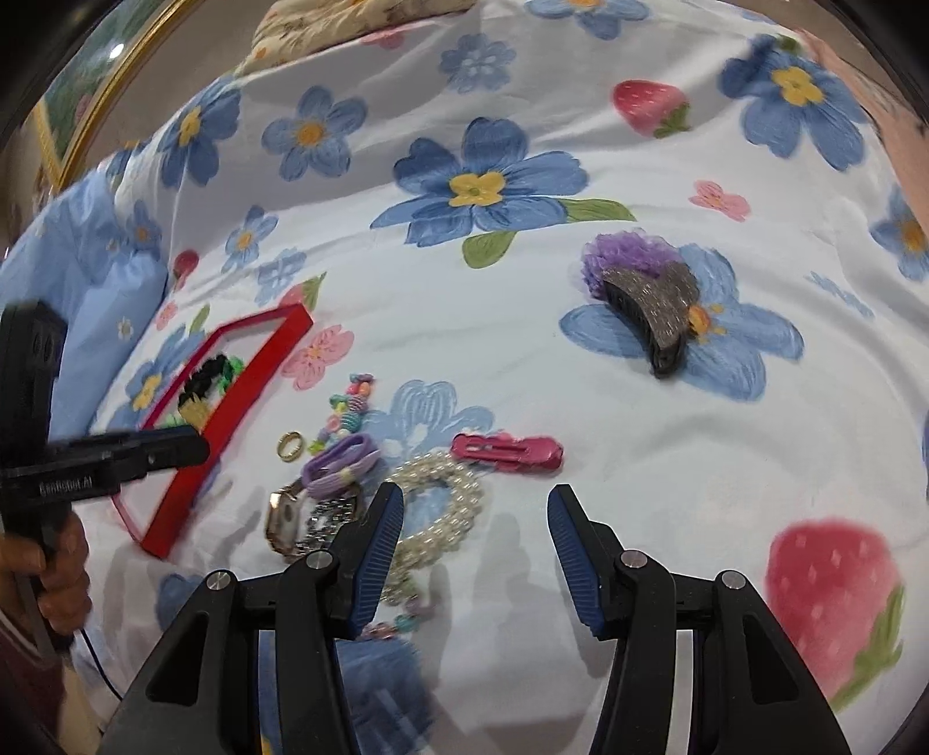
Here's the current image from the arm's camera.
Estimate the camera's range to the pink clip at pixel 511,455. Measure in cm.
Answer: about 17.7 cm
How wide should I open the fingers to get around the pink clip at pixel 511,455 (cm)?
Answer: about 1.8 cm
